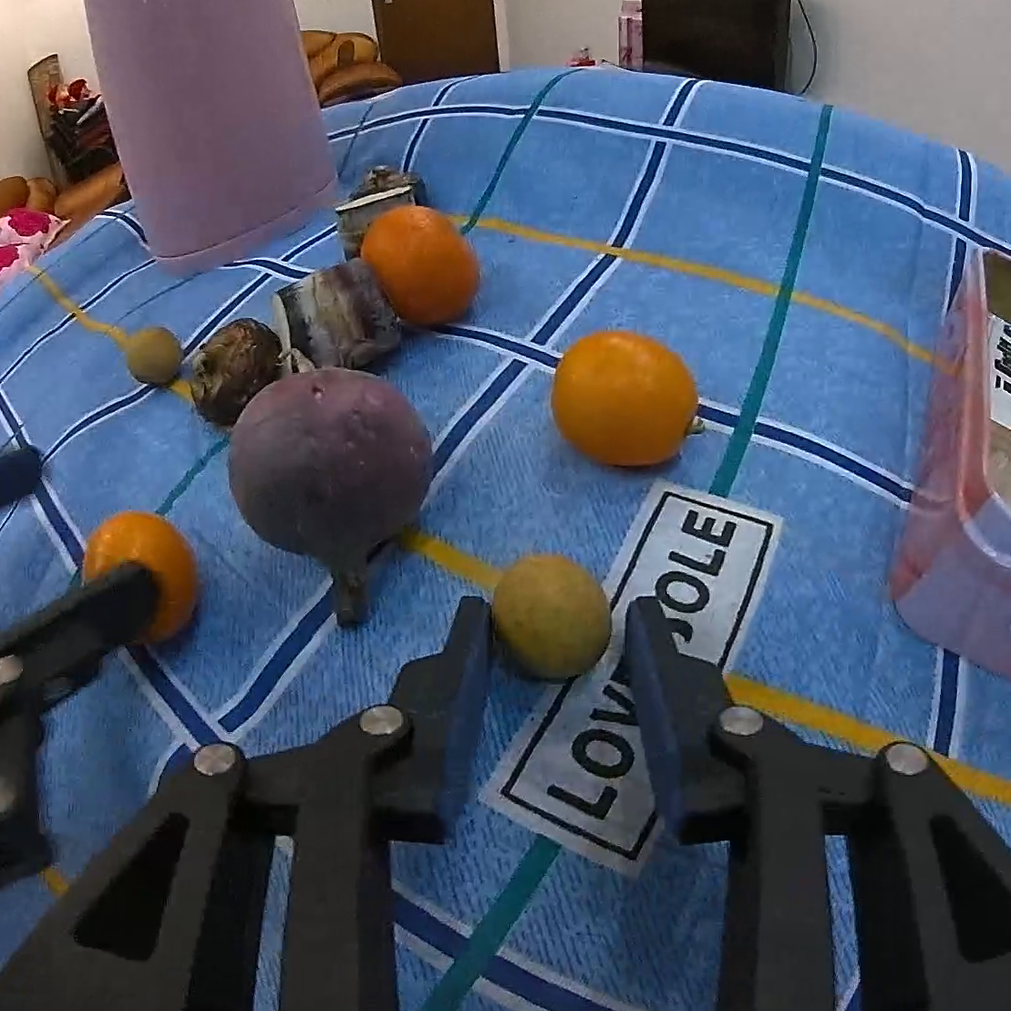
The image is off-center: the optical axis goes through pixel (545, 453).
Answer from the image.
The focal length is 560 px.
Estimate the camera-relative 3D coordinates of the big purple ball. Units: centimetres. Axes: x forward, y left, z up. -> (11.2, 4.8, 0.4)
